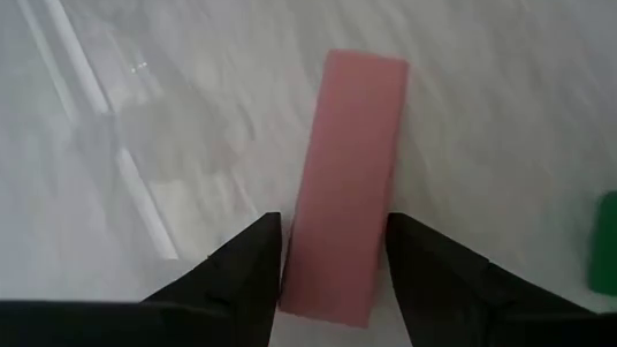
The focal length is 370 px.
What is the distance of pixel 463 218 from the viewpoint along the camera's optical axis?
0.115 metres

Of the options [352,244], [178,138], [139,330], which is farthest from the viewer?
[178,138]

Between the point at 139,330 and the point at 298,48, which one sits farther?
the point at 298,48

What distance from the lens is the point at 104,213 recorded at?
0.115 m

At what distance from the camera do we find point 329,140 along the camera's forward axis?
0.102 metres

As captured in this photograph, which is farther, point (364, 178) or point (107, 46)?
point (107, 46)

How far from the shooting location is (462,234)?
4.51 inches

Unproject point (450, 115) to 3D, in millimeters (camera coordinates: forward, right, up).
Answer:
(120, 45, 18)

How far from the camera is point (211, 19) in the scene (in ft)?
0.412

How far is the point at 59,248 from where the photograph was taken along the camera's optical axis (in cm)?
11.3

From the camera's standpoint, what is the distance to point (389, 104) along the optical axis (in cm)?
10.4

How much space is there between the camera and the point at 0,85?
0.399 feet

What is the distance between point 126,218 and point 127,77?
4.7cm

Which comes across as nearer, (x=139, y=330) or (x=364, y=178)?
(x=139, y=330)

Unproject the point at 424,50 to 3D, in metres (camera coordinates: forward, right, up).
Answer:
(0.124, 0.038, 0.041)

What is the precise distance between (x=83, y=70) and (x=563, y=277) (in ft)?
0.543

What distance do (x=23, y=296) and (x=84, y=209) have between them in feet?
0.105

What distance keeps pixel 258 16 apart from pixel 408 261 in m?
0.092

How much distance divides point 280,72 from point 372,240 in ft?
0.203

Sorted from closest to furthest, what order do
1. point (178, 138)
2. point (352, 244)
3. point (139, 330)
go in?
point (139, 330), point (352, 244), point (178, 138)

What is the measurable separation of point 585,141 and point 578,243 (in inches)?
1.26

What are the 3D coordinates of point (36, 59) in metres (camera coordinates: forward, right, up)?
(0.123, -0.095, 0.040)

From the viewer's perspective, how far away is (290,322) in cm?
11.0
